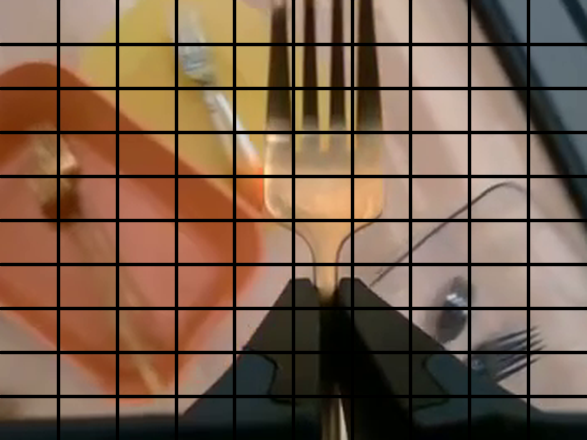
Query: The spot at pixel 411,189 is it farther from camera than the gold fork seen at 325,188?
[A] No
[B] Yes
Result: [B] Yes
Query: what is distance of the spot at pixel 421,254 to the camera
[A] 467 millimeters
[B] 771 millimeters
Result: [A] 467 millimeters
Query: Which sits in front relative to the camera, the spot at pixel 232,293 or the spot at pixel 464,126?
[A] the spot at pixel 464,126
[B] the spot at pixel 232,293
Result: [B] the spot at pixel 232,293
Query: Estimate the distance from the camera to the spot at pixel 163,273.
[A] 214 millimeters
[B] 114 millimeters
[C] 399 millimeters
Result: [C] 399 millimeters
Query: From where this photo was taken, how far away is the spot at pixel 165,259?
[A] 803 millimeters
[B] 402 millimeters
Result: [B] 402 millimeters
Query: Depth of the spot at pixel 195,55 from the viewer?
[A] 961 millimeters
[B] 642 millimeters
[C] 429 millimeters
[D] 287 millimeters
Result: [C] 429 millimeters
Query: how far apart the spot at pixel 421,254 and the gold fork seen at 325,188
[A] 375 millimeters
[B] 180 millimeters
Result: [A] 375 millimeters
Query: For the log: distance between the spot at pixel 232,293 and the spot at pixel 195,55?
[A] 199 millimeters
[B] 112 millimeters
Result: [A] 199 millimeters
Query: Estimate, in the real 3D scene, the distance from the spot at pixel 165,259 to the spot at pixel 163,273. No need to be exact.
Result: 10 millimeters
